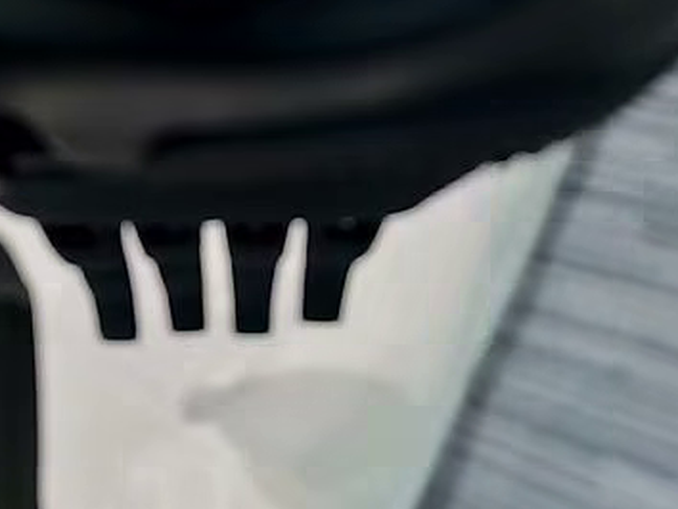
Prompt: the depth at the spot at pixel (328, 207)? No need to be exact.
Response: 8 centimeters

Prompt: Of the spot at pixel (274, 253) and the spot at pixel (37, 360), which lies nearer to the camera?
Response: The spot at pixel (37, 360)

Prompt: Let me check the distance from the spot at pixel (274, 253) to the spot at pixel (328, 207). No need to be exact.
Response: 3 centimeters

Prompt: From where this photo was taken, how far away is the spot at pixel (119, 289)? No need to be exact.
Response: 11 centimeters

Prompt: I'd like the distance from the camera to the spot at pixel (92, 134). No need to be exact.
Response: 6 centimeters

